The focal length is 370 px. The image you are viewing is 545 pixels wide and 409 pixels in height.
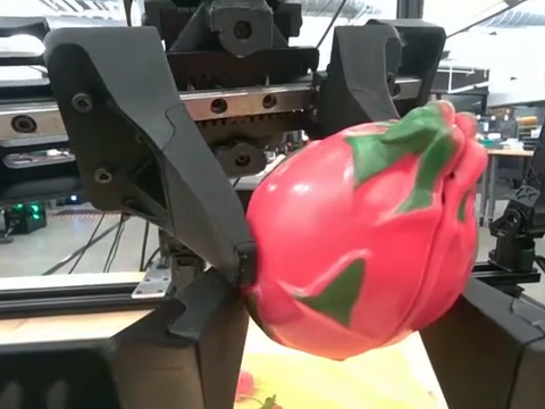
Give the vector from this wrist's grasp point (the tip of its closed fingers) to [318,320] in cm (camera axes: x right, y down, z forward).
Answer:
(-1.1, 0.2, -4.0)

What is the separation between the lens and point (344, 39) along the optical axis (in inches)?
4.94

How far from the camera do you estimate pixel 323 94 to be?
14.5 cm

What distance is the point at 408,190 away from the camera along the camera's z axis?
57 millimetres

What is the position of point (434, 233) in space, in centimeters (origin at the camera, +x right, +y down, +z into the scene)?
(2.7, 0.5, 5.9)

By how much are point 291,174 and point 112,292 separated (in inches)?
24.93

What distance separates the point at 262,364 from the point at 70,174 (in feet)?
1.16

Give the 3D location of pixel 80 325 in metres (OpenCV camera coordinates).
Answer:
(-0.274, 0.174, 0.547)

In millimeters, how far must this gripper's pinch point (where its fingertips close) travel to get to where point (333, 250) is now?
47

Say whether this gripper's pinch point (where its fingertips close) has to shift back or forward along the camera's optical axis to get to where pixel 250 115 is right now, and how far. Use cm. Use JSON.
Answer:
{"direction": "forward", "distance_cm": 4.1}

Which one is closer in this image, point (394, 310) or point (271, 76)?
point (394, 310)

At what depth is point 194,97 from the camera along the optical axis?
13.5 centimetres

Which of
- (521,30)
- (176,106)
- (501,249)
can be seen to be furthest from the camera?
(521,30)

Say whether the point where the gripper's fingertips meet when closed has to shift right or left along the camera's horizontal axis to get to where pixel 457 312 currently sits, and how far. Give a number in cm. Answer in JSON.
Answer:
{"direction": "right", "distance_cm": 2.1}

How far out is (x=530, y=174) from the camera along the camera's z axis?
1.946ft

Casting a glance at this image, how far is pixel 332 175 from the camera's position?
6.3 cm

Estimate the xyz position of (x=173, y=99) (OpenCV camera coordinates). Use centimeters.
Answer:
(-2.7, -2.9, 10.4)

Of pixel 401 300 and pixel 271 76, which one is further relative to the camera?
pixel 271 76

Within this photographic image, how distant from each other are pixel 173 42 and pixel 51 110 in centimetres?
5.1

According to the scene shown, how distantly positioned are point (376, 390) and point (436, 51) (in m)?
0.34

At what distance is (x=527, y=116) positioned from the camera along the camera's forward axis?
4.29 metres

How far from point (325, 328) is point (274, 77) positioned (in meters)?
0.11

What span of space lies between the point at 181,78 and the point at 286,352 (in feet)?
1.29

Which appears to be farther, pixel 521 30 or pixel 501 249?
pixel 521 30

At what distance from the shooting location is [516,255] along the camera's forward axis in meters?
0.64

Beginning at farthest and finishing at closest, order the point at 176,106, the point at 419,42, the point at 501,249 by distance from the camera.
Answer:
the point at 501,249 > the point at 419,42 > the point at 176,106

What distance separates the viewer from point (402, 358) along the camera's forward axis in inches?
16.75
